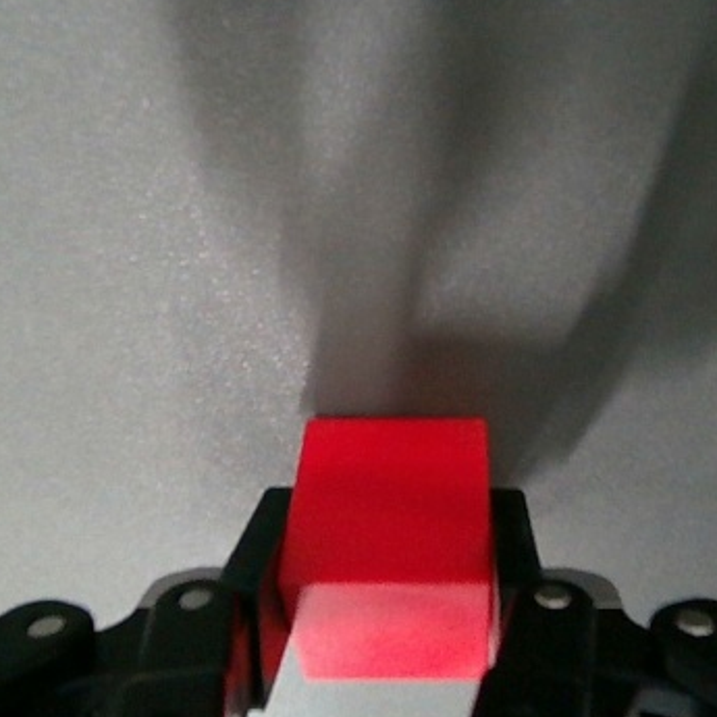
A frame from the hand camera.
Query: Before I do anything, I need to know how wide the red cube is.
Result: 36 mm
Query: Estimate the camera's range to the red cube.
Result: 134 mm
